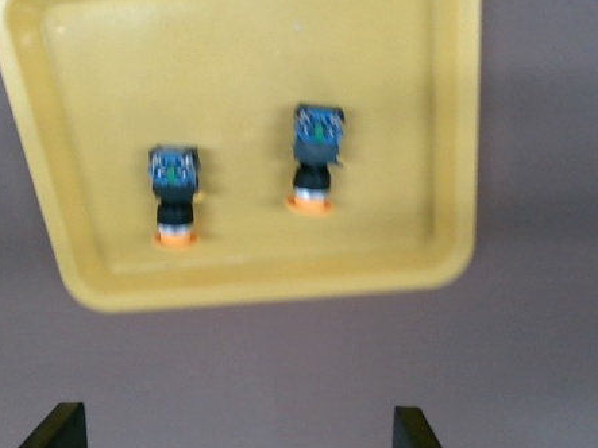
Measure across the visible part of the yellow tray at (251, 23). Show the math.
True size ≈ 33.4 cm
Edges: (25, 149), (478, 94)
Size in pixels = √((478 − 25)² + (149 − 94)²) = 456 px
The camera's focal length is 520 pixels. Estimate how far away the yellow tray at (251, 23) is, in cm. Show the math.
Depth = focal length × true size ÷ size in pixels = 520 × 33.4 ÷ 456 = 38.1 cm
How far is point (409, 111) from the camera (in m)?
0.395
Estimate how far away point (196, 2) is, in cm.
37.2
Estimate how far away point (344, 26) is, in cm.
37.5
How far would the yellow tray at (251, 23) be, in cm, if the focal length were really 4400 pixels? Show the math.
Depth = focal length × true size ÷ size in pixels = 4400 × 33.4 ÷ 456 = 322.3 cm
